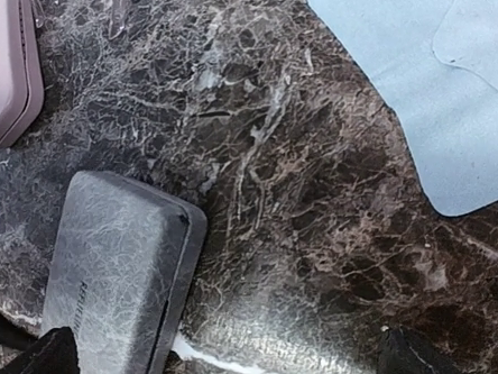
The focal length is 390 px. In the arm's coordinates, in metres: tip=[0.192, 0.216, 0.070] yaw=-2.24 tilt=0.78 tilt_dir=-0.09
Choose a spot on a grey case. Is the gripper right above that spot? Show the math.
Grey case: at (119, 293)
Going straight down, the gripper lands at: (301, 309)
Offset right in the picture ~ -0.068 m
Offset up in the picture ~ 0.006 m
Picture right, in the arm's axes = (cos(yaw), sin(yaw)) = (cos(-2.24), sin(-2.24)) = (-0.620, -0.784)
Picture up, in the arm's axes = (-sin(yaw), cos(yaw)) = (0.784, -0.620)
Move = offset right * picture right + offset up * picture up = -0.068 * (-0.620, -0.784) + 0.006 * (0.784, -0.620) = (0.047, 0.050) m
Goal = tip + move = (0.192, 0.216) + (0.047, 0.050) = (0.239, 0.266) m
Length of the move = sqrt(0.047**2 + 0.050**2) = 0.069 m
Lined up (within 0.02 m)? 0.069 >= 0.02, so no
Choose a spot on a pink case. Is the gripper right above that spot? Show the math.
Pink case: at (7, 57)
Going straight down, the gripper lands at: (301, 309)
Offset right in the picture ~ -0.203 m
Offset up in the picture ~ 0.153 m
Picture right, in the arm's axes = (cos(yaw), sin(yaw)) = (cos(-2.24), sin(-2.24)) = (-0.620, -0.784)
Picture up, in the arm's axes = (-sin(yaw), cos(yaw)) = (0.784, -0.620)
Move = offset right * picture right + offset up * picture up = -0.203 * (-0.620, -0.784) + 0.153 * (0.784, -0.620) = (0.246, 0.064) m
Goal = tip + move = (0.192, 0.216) + (0.246, 0.064) = (0.438, 0.280) m
Length of the move = sqrt(0.246**2 + 0.064**2) = 0.254 m
Lined up (within 0.02 m)? 0.254 >= 0.02, so no
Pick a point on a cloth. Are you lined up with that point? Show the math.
Cloth: at (461, 46)
Going straight down, the gripper lands at: (301, 309)
Offset right in the picture ~ 0.074 m
Offset up in the picture ~ 0.101 m
Picture right, in the arm's axes = (cos(yaw), sin(yaw)) = (cos(-2.24), sin(-2.24)) = (-0.620, -0.784)
Picture up, in the arm's axes = (-sin(yaw), cos(yaw)) = (0.784, -0.620)
Move = offset right * picture right + offset up * picture up = 0.074 * (-0.620, -0.784) + 0.101 * (0.784, -0.620) = (0.033, -0.121) m
Goal = tip + move = (0.192, 0.216) + (0.033, -0.121) = (0.225, 0.095) m
Length of the move = sqrt(0.033**2 + (-0.121)**2) = 0.125 m
Lined up (within 0.02 m)? 0.125 >= 0.02, so no
